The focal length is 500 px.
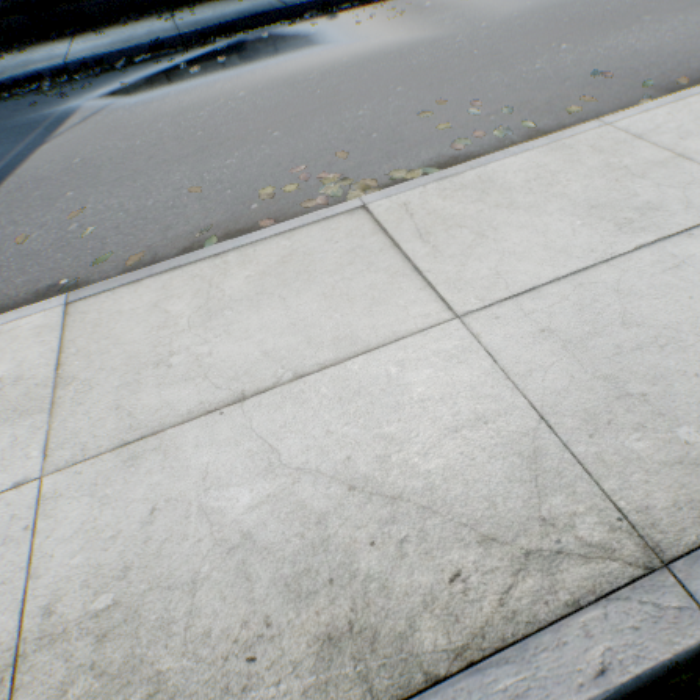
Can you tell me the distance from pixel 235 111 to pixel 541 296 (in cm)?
493

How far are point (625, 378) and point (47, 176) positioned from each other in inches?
230

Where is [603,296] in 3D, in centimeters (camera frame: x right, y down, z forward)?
(117, -24, 221)

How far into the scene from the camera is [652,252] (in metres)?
2.36

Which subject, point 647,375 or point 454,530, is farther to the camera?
point 647,375

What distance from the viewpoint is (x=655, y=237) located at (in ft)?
8.03

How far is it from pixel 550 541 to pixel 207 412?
1.47 m

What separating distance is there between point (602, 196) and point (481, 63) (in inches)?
145

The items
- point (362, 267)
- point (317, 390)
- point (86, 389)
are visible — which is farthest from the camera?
point (362, 267)

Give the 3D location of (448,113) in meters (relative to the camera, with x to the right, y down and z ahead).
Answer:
(0.95, -2.20, 4.79)

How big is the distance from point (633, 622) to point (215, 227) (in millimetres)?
3646

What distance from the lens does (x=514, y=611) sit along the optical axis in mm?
1333

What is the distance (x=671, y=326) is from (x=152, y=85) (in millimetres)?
7840

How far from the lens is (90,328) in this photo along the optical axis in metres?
2.91

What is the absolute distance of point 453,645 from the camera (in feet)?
4.29

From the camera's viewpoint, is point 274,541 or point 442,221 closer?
point 274,541

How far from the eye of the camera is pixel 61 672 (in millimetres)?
1529

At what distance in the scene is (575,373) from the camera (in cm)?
192

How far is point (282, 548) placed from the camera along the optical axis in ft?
5.43

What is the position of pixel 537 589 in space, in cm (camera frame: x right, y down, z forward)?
(55, 70, 136)

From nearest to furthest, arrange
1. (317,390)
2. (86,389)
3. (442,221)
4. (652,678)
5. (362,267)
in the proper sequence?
(652,678) → (317,390) → (86,389) → (362,267) → (442,221)

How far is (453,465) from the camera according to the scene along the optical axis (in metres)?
1.73
